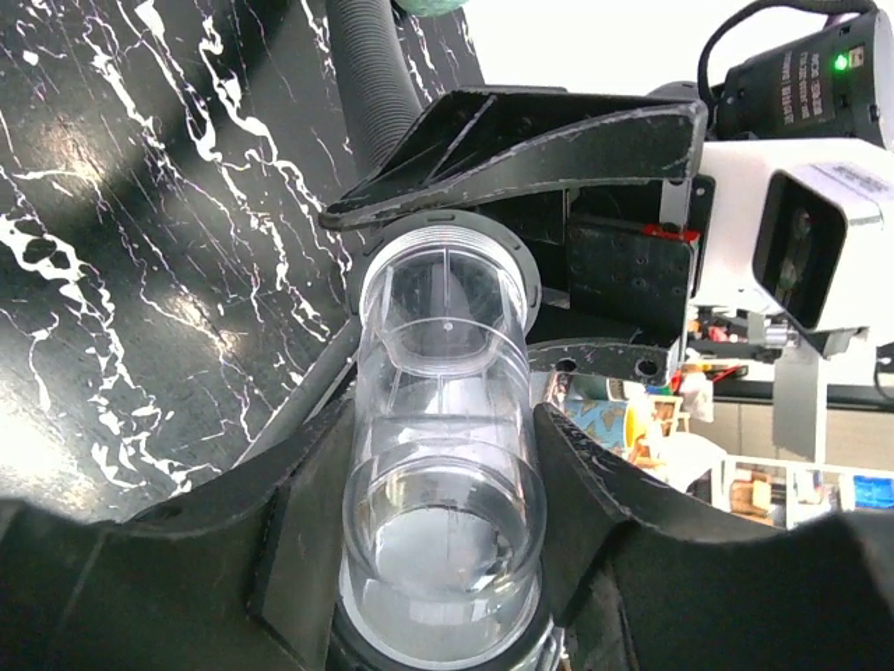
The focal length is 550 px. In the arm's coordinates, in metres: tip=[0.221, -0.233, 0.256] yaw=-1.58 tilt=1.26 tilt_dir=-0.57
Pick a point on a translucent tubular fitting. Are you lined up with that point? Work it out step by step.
Translucent tubular fitting: at (444, 503)
Where the gripper would land if lowered vertically: (27, 391)
Offset right in the image ~ -0.034 m (measured parallel to the ground, though from here the point appears right of the landing spot)
Offset up in the image ~ -0.015 m
Image right, in the arm's axes = (cos(yaw), sin(yaw)) = (cos(-1.58), sin(-1.58)) = (-0.009, -1.000)
Image up, in the arm's axes = (-sin(yaw), cos(yaw)) = (1.000, -0.009)
Move = offset right * image right + offset up * image up = -0.034 * (-0.009, -1.000) + (-0.015) * (1.000, -0.009) = (-0.015, 0.034) m
Goal = tip + move = (0.221, -0.233) + (-0.015, 0.034) = (0.206, -0.199) m
Distance to move = sqrt((-0.015)**2 + 0.034**2) = 0.037 m
Lined up (within 0.02 m)? 0.037 >= 0.02, so no
